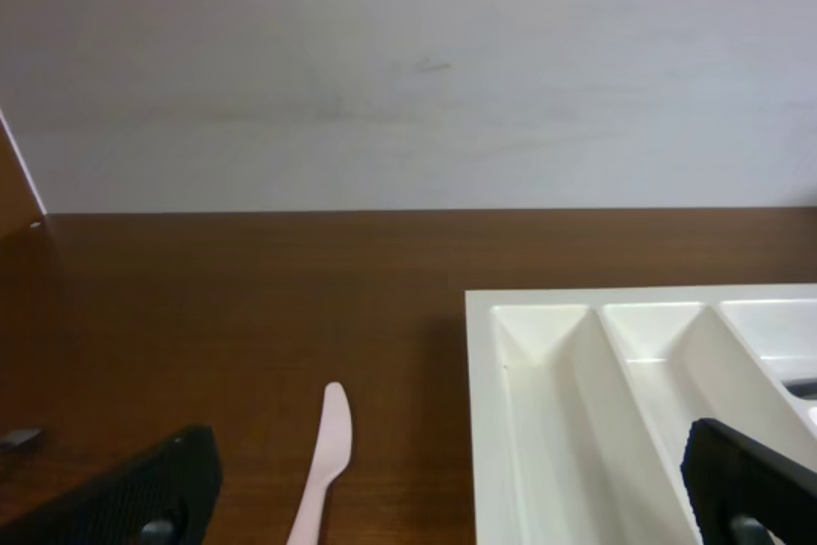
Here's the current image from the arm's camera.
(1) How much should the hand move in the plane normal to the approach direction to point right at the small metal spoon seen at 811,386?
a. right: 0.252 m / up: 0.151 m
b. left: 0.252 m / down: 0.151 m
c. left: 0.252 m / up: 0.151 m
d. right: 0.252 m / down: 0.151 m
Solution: d. right: 0.252 m / down: 0.151 m
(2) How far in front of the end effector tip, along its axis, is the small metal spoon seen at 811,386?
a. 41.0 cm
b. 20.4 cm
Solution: b. 20.4 cm
